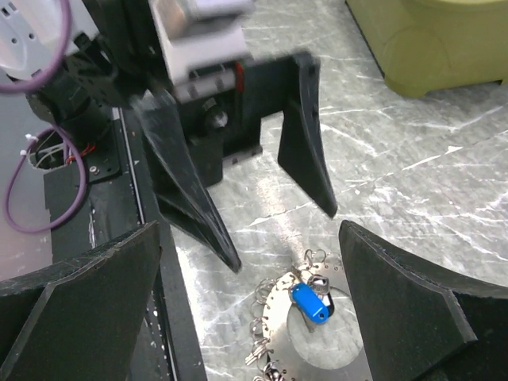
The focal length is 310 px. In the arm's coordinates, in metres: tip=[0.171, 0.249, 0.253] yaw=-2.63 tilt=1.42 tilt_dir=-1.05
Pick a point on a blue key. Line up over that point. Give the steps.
Blue key: pixel (305, 298)
Spot straight below the gripper: (272, 313)
Gap right in the image ≈ 0.039 m
Gap up in the image ≈ 0.014 m
Image right, in the arm's axes = (cos(yaw), sin(yaw)) = (cos(-2.63), sin(-2.63)) = (-0.872, -0.490)
Image up, in the arm's axes = (-sin(yaw), cos(yaw)) = (0.490, -0.872)
Move = gap right × image right + gap up × image up = 0.039 × (-0.872, -0.490) + 0.014 × (0.490, -0.872) = (-0.027, -0.031) m
Target = tip + move = (0.171, 0.249) + (-0.027, -0.031) = (0.144, 0.218) m
Length of the move = √((-0.027)² + (-0.031)²) = 0.041 m
Already lined up (within 0.02 m)? 0.041 ≥ 0.02, so no
